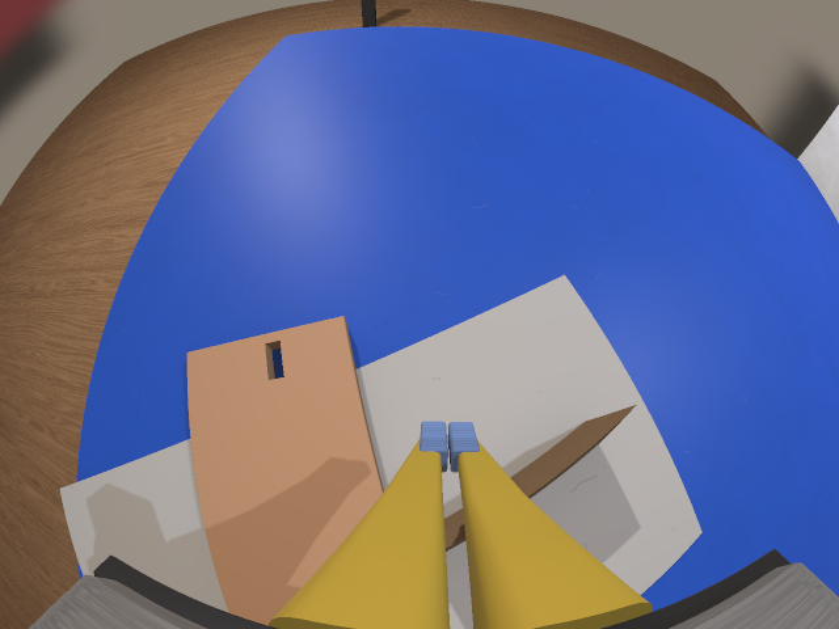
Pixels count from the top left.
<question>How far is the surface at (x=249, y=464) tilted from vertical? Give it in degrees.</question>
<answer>90</answer>
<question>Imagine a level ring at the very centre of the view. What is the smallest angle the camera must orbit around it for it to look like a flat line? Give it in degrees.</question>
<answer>65</answer>
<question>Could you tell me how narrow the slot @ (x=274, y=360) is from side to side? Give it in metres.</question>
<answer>0.009</answer>
